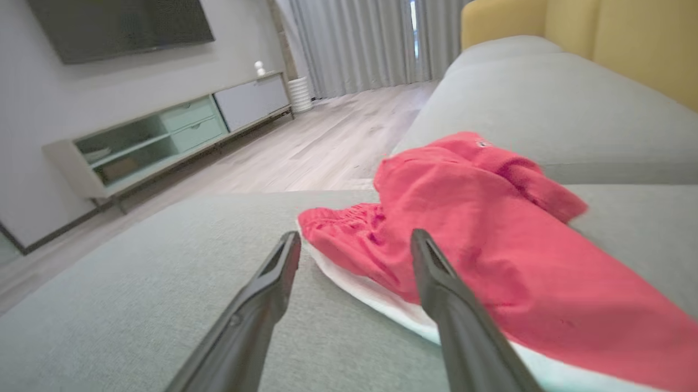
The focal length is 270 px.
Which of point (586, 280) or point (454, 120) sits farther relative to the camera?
point (454, 120)

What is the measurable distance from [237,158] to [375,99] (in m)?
1.598

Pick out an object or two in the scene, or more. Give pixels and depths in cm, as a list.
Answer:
- garment (484, 239): 18.1 cm
- low TV cabinet (163, 135): 187.0 cm

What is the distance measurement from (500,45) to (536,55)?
699 mm

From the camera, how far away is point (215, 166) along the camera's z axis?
6.980ft

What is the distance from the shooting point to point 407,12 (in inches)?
122.05

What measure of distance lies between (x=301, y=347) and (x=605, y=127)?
0.547 metres

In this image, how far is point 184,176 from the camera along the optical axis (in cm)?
209.9

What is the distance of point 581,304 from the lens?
0.430 feet

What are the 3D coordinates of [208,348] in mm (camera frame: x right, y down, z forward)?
(-32, 35, 60)

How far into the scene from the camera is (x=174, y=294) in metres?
0.265

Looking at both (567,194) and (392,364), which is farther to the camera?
(567,194)

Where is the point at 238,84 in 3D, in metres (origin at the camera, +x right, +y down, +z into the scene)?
(-0.937, -0.940, 2.382)

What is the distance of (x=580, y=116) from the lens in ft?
1.528

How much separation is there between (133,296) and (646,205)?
514mm

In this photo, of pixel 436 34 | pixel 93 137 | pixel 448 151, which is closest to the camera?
pixel 448 151

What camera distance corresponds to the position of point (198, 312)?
23.4 centimetres

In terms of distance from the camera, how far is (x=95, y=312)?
0.272 metres
